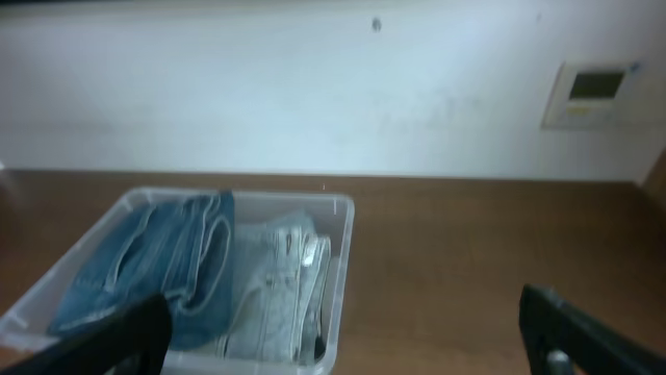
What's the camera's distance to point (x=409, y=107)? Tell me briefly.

Looks like 696 mm.

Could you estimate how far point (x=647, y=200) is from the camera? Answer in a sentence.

I'd estimate 678 mm.

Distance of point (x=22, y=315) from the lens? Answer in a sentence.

It's about 399 mm away.

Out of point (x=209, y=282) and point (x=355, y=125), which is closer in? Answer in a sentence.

Point (x=209, y=282) is the nearer one.

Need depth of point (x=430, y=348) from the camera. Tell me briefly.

Looks like 464 mm.

